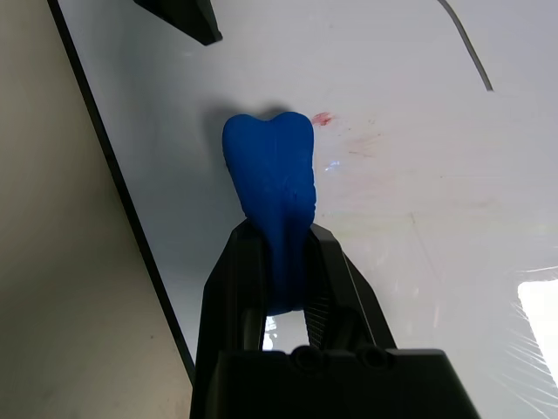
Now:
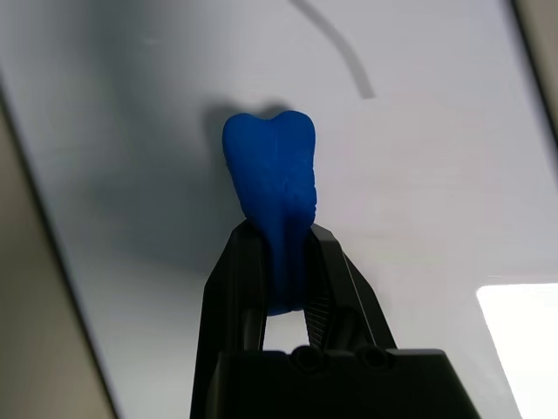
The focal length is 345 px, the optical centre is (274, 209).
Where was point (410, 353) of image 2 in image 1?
on the gripper
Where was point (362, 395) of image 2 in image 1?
on the gripper
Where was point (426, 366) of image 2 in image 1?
on the gripper
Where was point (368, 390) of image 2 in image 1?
on the gripper
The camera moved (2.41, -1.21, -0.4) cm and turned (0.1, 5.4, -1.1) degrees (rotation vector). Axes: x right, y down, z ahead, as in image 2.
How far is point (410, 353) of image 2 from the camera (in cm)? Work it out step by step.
Same point in image 1: it moves with the camera, so can't triangulate
Depth by eye ~ 6.6 cm
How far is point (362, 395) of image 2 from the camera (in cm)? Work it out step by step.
Same point in image 1: it moves with the camera, so can't triangulate
Depth by eye ~ 5.9 cm
